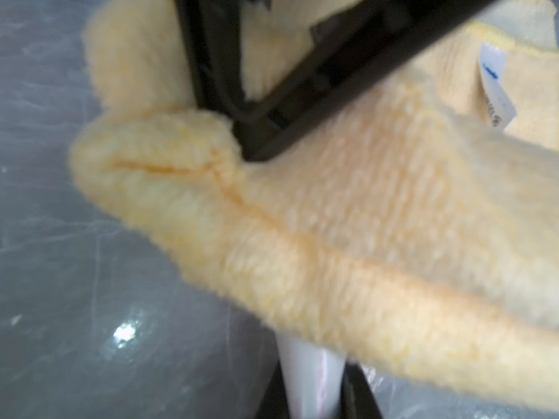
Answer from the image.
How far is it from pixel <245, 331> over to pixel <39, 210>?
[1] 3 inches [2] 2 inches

1

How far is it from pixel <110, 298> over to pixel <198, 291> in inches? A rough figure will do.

1 inch

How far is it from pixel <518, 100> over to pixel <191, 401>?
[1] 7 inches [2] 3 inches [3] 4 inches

1

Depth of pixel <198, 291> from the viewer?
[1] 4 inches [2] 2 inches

1

